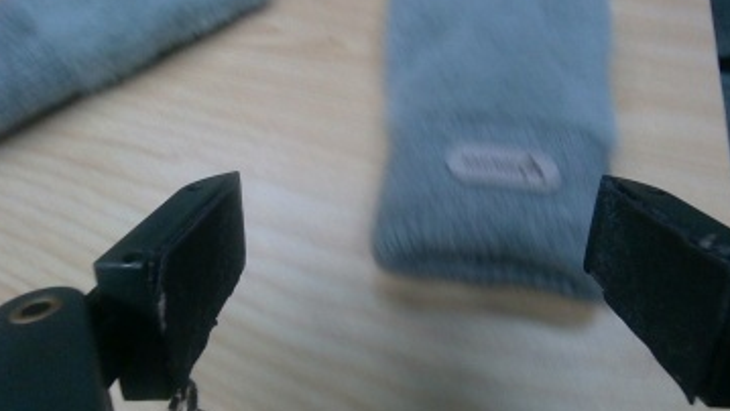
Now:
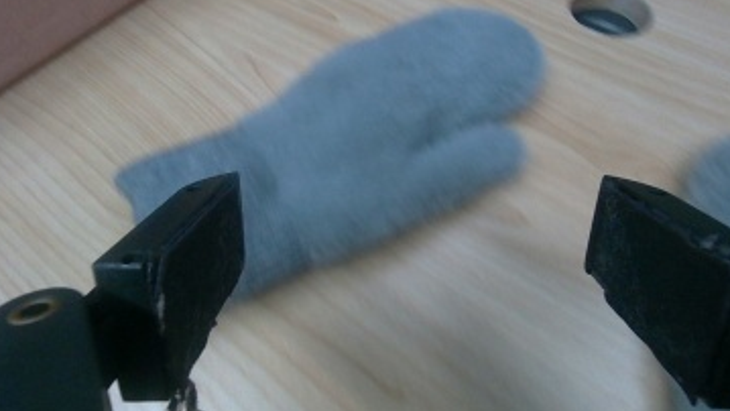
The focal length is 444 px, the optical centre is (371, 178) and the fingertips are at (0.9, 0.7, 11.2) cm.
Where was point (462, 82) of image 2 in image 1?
out of view
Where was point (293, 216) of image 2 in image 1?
[51, 39]
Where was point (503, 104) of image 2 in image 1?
out of view
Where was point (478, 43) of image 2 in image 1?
out of view
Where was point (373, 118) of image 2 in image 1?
out of view
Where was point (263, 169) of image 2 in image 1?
[22, 17]
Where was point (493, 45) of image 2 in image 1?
out of view
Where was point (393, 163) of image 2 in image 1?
out of view
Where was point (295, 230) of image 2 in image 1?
[55, 50]
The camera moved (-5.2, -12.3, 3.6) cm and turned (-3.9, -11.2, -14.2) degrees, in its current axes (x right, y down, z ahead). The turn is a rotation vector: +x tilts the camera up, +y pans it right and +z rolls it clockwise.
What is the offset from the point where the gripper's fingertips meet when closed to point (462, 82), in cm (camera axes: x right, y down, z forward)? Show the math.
In image 1: out of view, so can't triangulate
Estimated depth ≈ 21.5 cm
Right of the camera = (x - centre x) × depth / focal length = (462 - 371) × 21.5 / 444 = 4.4 cm
Down from the camera = (y - centre y) × depth / focal length = (82 - 178) × 21.5 / 444 = -4.6 cm
From the fingertips = (right, down, depth) - fingertips = (4.4, -4.6, 21.5) - (0.9, 0.7, 11.2) = (3.5, -5.3, 10.3) cm
Between the fingers? no
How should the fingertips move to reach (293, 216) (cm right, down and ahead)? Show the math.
In image 1: (51, 39)
Lens distortion: small
Without the rotation = (51, 39) rotated by (3.9, 11.2, 14.2) degrees = (203, -38)
Shift in y = -38 - 216 = -254 px
Pixels from centre = -38 - 178 = -216 px
Depth = (focal length × move down - pixels from centre × move ahead) / shift = (444 × (-12.3) - (-216) × 3.6) / (-254) = (-5461.2 - (-777.6)) / (-254) = -4683.6 / (-254) = 18.4 cm
Right of the camera = (x - centre x) × depth / focal length = (293 - 371) × 18.4 / 444 = -3.2 cm
Down from the camera = (y - centre y) × depth / focal length = (216 - 178) × 18.4 / 444 = 1.6 cm
From the fingertips = (right, down, depth) - fingertips = (-3.2, 1.6, 18.4) - (0.9, 0.7, 11.2) = (-4.1, 0.9, 7.2) cm
Between the fingers? no
